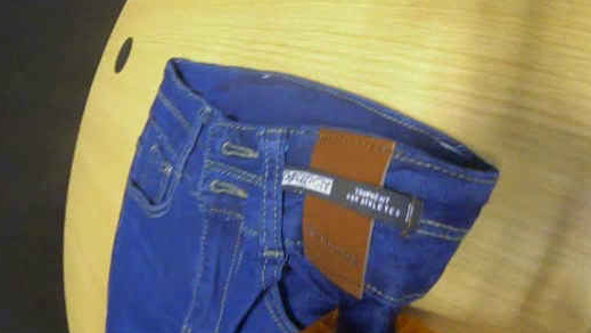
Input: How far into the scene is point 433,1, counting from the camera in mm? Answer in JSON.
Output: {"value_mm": 157}
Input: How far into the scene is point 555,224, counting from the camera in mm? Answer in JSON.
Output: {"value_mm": 110}
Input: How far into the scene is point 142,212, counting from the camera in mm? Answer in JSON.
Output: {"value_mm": 311}
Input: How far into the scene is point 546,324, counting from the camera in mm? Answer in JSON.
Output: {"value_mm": 105}
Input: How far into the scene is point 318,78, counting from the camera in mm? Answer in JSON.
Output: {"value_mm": 201}
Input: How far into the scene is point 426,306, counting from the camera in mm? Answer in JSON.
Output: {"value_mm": 141}
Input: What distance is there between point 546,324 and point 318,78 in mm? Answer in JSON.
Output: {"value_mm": 180}
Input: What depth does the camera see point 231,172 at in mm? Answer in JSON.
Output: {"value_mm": 201}
